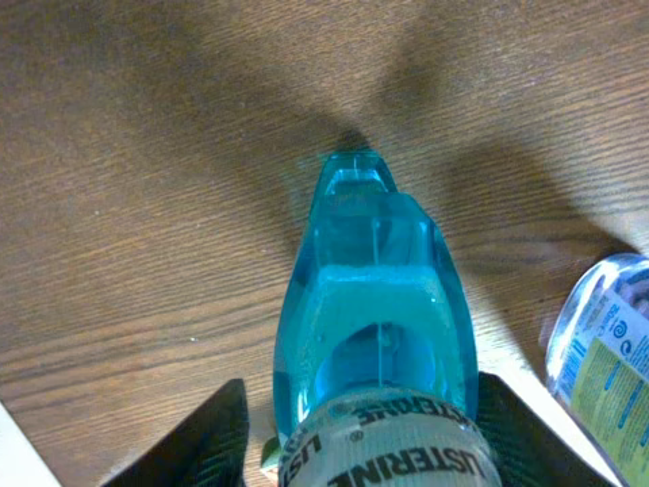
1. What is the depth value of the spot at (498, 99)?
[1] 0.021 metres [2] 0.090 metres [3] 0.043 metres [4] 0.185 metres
4
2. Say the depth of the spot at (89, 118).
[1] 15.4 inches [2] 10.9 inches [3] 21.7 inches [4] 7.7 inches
4
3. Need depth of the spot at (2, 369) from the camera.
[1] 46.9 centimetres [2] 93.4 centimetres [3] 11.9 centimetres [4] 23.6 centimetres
4
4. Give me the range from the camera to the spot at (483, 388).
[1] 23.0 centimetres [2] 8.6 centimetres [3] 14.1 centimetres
2
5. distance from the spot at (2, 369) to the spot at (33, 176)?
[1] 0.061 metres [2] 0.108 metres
2
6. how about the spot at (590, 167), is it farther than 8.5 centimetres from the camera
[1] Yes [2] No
1
